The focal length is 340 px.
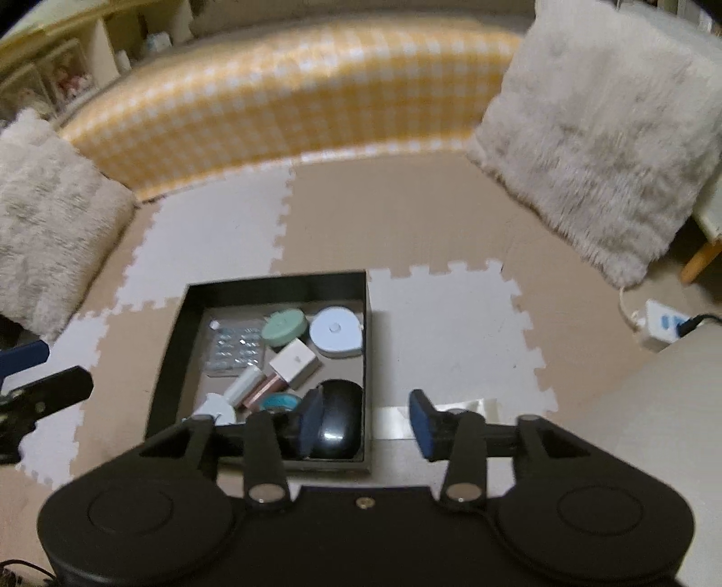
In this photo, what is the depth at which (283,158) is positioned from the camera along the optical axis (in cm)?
56.1

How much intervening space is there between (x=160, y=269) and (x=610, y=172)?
2.110 ft

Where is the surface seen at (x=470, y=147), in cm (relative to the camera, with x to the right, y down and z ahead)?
(18.0, -29.0, 52.3)

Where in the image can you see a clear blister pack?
(235, 347)

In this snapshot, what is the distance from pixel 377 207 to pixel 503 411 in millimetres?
326

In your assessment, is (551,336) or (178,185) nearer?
(551,336)

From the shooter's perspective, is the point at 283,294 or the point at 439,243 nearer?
the point at 283,294

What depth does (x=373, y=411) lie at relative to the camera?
0.304m

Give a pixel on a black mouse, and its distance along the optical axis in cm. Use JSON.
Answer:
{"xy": [338, 418], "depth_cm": 27.2}

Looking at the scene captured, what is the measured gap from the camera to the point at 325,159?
563 mm

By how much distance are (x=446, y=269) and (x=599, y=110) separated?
288 mm

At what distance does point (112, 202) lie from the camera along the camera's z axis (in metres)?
0.475

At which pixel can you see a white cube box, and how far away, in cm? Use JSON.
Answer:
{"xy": [293, 364], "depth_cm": 31.5}

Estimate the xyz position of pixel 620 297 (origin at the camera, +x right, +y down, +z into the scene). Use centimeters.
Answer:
(33.1, -2.0, 35.1)

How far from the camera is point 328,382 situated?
0.296m

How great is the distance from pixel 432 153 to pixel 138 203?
61.7 cm

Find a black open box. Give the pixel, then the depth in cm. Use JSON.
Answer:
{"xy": [171, 347], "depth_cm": 29.5}

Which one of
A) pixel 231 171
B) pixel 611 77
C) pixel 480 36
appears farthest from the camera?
pixel 231 171

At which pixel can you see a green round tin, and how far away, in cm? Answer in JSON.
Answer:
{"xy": [284, 328], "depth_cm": 33.3}

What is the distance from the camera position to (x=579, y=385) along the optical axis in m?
0.296

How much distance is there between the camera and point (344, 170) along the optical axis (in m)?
0.538

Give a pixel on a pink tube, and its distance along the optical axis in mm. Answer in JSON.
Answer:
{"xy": [265, 389], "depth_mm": 306}

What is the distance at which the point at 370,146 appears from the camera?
552 mm
